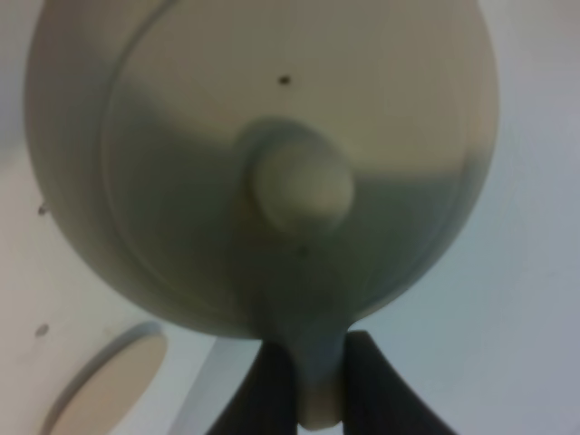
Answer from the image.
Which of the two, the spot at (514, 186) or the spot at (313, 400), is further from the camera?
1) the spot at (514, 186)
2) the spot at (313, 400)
1)

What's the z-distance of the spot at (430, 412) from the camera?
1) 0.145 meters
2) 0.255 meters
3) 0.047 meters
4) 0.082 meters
4)

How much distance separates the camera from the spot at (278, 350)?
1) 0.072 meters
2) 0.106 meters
2)

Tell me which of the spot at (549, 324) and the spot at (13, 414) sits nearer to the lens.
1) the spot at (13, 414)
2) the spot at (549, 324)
1)

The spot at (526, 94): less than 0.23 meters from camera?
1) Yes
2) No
2)

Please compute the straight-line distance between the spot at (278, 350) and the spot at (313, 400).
0.011 meters

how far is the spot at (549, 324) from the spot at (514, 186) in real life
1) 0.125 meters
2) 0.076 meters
1)

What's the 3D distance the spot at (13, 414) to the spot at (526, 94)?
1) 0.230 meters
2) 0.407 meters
2)

